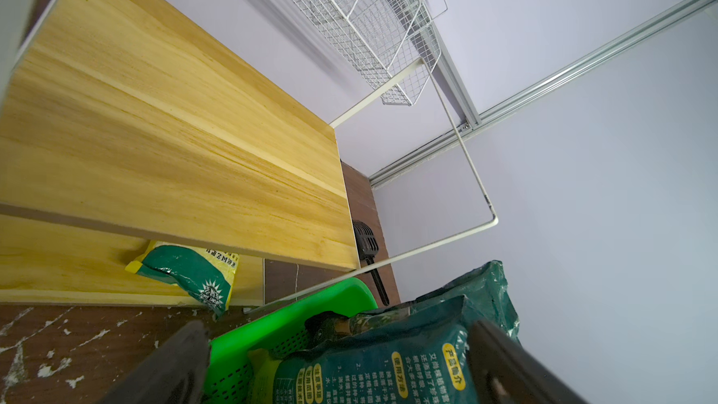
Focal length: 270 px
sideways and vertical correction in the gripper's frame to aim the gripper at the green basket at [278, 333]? left 7.8 cm, down 26.4 cm
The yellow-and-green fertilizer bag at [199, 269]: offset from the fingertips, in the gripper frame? left 15.7 cm, down 14.2 cm, forward 17.8 cm
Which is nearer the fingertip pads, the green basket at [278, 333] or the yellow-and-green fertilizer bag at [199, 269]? yellow-and-green fertilizer bag
